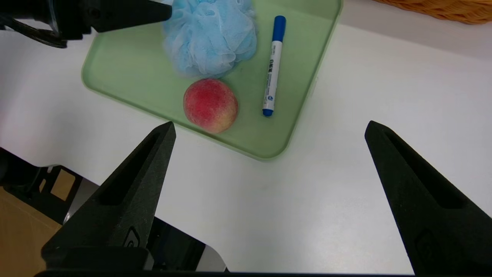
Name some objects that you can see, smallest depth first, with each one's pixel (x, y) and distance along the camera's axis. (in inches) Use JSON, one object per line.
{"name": "blue mesh bath sponge", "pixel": [204, 38], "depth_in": 11.7}
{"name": "red peach", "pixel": [209, 104], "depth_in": 12.2}
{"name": "blue whiteboard marker", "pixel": [280, 21], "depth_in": 14.0}
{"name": "green tray", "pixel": [131, 66], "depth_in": 16.6}

